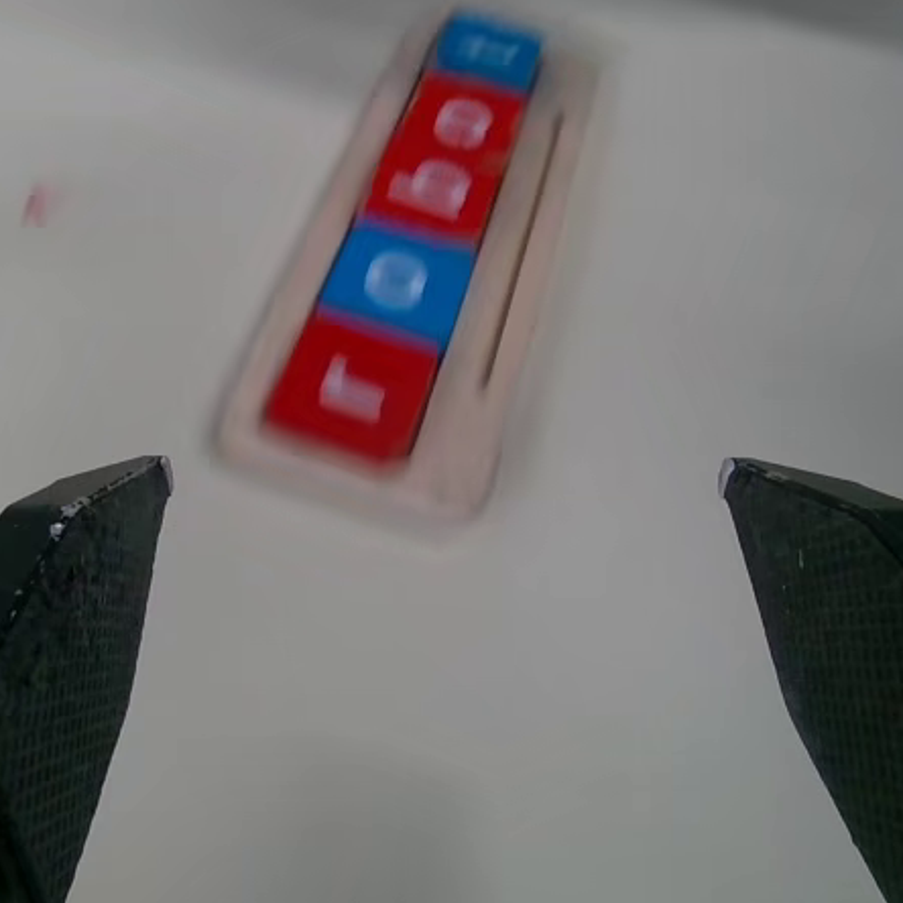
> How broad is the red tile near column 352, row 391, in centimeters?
~3.0 cm.
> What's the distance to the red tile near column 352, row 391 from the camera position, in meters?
~0.170 m.
